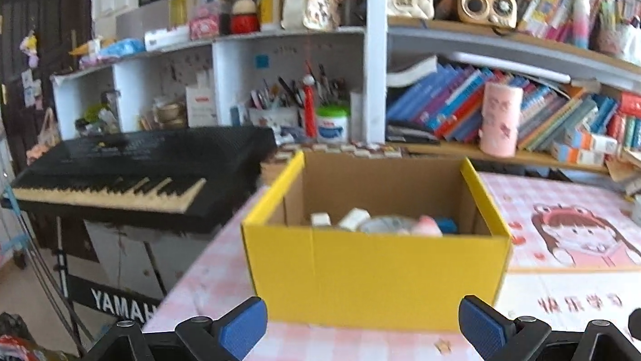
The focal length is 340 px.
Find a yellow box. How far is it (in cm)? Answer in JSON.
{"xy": [321, 277], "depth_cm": 30.1}
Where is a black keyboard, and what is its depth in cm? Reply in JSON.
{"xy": [180, 180], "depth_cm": 61.8}
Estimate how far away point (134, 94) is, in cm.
86.8
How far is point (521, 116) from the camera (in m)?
0.746
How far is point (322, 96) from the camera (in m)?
0.881
